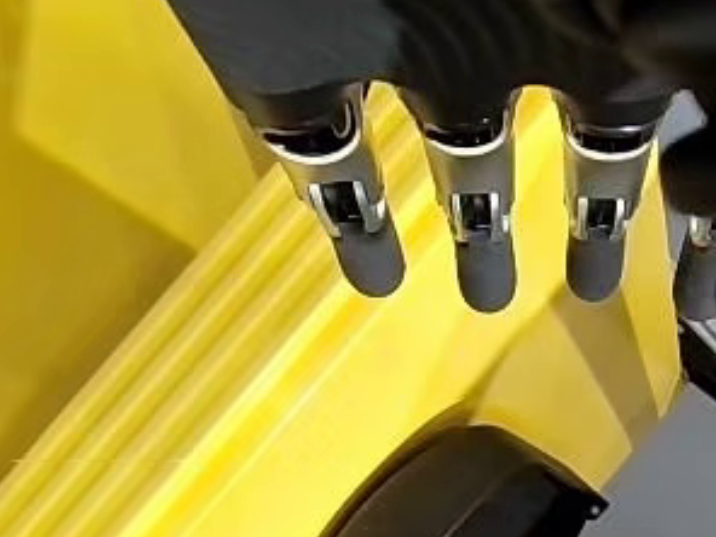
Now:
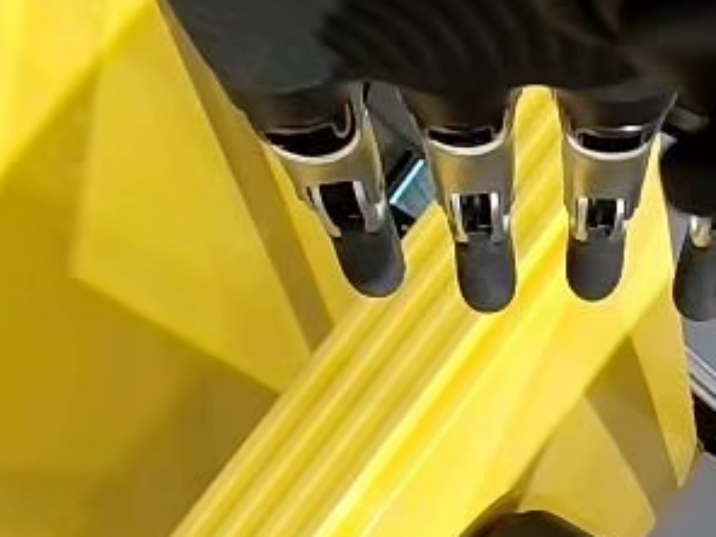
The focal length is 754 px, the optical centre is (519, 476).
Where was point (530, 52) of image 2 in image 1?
on the gripper
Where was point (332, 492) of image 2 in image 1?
[234, 380]
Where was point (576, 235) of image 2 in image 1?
on the gripper
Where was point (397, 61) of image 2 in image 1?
on the gripper
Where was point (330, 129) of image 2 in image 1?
on the gripper
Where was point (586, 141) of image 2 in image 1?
on the gripper
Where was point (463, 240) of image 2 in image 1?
on the gripper
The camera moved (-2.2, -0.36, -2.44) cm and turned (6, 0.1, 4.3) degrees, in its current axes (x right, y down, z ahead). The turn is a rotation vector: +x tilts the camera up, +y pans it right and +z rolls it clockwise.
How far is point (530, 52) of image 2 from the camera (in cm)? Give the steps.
In image 1: it moves with the camera, so can't triangulate
Estimated depth ≈ 8.9 cm
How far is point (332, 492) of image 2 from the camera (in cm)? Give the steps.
In image 1: (234, 380)
Lens distortion: small
Without the rotation = (234, 380) rotated by (-6, -0.1, -4.3) degrees = (231, 481)
Parallax in x = 231 - 332 = -101 px
Pixels from centre = 231 - 519 = -288 px
Depth = (focal length · move right - pixels from centre · move ahead) / parallax = (754 · (-2.2) - (-288) · (-2.44)) / (-101) = (-1658.8 - 702.72) / (-101) = -2361.52 / (-101) = 23.4 cm
